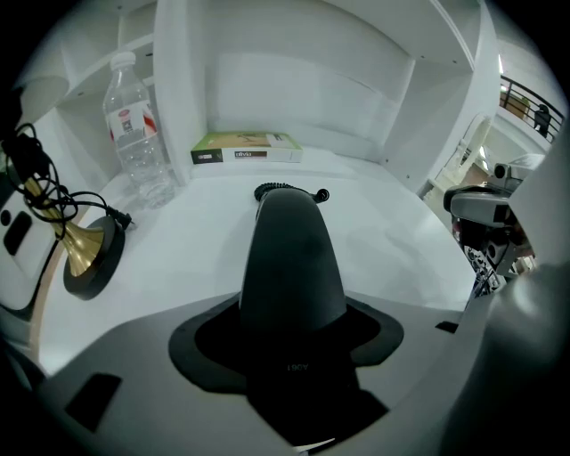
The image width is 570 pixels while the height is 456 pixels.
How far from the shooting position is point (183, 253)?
0.432 ft

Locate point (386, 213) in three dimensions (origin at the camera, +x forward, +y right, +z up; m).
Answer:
(0.244, 0.210, 0.030)

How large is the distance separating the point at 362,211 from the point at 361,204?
23 millimetres

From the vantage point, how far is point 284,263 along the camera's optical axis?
0.096m

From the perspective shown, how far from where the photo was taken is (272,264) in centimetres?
9.5

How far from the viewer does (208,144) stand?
0.244 meters

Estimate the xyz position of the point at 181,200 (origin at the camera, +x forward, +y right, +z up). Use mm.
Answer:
(184, -169, 44)

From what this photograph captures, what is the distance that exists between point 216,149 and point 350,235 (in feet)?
0.960

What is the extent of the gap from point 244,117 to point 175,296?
0.444 meters

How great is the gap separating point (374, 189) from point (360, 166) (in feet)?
0.502

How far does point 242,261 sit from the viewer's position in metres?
0.138

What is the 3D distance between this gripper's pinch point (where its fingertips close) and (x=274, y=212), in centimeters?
7.0

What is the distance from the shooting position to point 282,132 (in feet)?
1.208

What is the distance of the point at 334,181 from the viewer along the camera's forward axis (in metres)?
0.287

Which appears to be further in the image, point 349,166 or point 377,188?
point 349,166

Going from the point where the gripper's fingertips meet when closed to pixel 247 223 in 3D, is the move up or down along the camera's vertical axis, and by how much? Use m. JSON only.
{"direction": "up", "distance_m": 0.058}

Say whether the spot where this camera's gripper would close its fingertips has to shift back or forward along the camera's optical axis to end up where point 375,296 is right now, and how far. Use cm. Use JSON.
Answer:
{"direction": "forward", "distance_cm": 2.0}

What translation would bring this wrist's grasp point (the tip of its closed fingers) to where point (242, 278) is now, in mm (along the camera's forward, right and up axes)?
(17, -51, 3)

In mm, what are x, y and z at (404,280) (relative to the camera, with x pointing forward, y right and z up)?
(146, 168, -75)

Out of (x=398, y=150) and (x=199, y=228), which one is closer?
(x=199, y=228)

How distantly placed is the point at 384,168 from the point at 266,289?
2.120ft

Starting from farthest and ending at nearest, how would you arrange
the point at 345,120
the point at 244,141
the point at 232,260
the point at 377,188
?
1. the point at 345,120
2. the point at 377,188
3. the point at 244,141
4. the point at 232,260

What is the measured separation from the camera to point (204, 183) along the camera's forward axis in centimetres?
21.9

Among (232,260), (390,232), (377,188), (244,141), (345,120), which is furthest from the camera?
(345,120)

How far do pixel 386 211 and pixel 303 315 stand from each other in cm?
28.0

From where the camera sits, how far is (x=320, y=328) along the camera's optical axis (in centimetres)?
7.4
